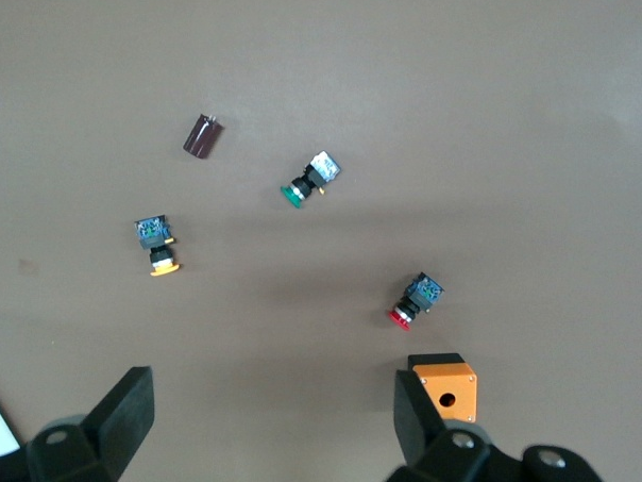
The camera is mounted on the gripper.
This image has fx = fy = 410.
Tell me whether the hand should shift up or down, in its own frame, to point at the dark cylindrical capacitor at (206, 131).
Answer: Up.
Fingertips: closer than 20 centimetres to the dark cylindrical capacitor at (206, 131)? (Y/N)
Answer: N.
